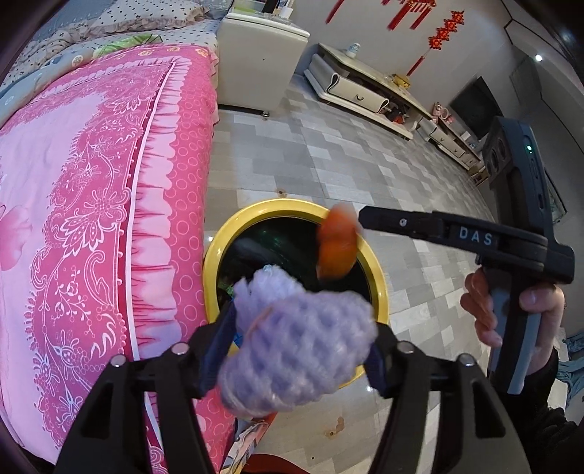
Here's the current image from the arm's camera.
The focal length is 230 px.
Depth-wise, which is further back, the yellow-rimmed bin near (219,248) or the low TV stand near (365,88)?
low TV stand

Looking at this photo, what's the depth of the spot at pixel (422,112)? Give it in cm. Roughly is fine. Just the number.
173

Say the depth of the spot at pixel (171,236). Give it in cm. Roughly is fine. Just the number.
20

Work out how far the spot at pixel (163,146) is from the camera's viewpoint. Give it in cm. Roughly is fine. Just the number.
24

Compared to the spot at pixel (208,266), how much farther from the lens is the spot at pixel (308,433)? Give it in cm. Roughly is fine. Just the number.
34

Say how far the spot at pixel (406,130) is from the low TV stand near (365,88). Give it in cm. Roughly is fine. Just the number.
84

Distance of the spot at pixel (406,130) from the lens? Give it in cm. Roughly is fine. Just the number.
204

